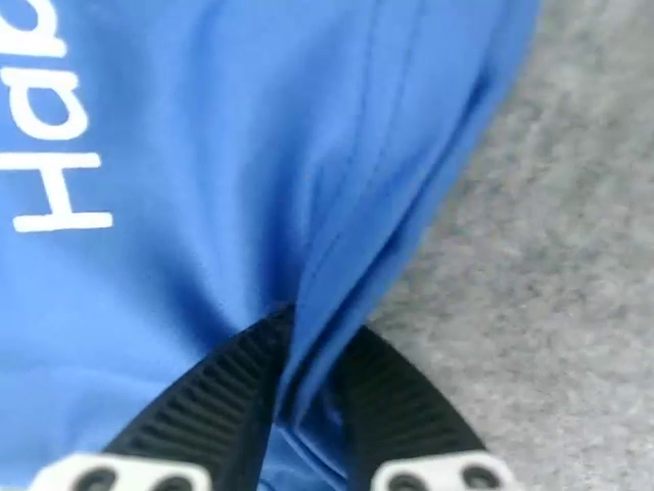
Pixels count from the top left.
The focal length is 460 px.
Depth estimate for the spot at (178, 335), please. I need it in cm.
Approximately 12.2 centimetres.
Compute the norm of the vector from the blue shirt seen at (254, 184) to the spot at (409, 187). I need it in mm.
Approximately 32 millimetres.
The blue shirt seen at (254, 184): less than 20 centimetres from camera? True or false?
True.
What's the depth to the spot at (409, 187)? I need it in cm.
Approximately 9.3 centimetres.
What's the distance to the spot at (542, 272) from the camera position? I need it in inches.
Approximately 4.2 inches.
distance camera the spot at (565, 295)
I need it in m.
Approximately 0.110 metres.
